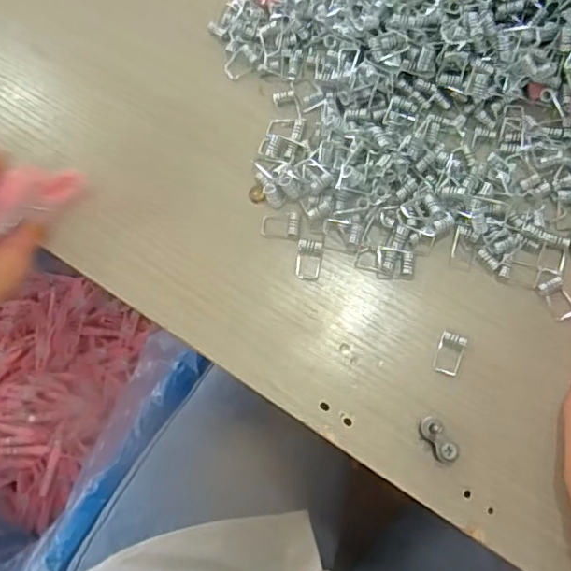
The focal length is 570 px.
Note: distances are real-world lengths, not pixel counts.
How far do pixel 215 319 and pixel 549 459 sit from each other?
0.625ft

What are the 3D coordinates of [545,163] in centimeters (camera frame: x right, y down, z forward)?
(15.4, -7.3, 33.0)

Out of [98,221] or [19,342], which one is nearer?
[98,221]

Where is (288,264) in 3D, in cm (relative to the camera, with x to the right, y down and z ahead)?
(0.2, -1.2, 32.7)

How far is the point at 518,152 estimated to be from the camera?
334 mm

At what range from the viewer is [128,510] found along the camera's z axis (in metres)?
0.477

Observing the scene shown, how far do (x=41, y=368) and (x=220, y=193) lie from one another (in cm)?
70.5

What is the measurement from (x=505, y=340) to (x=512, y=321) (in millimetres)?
12

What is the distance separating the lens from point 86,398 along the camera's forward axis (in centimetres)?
94.1

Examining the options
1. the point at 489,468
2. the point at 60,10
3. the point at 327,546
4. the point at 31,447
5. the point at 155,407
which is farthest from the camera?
the point at 31,447

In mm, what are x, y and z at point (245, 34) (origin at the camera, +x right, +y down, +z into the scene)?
(-26, -163, 365)

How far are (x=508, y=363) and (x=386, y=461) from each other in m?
0.085

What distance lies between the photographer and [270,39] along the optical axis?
0.366 metres

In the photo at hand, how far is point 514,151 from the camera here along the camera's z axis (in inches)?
13.16

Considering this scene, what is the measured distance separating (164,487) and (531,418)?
1.002ft

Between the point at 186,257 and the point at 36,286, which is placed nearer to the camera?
the point at 186,257

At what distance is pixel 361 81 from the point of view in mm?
335

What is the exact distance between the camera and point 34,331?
94.3 centimetres

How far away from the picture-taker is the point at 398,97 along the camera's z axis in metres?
0.340

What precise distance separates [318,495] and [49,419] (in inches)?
23.11

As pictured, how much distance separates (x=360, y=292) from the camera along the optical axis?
0.322 m

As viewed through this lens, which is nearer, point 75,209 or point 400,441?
point 400,441

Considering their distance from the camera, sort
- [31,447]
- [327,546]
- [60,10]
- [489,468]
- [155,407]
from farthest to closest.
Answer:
[31,447] → [155,407] → [327,546] → [60,10] → [489,468]
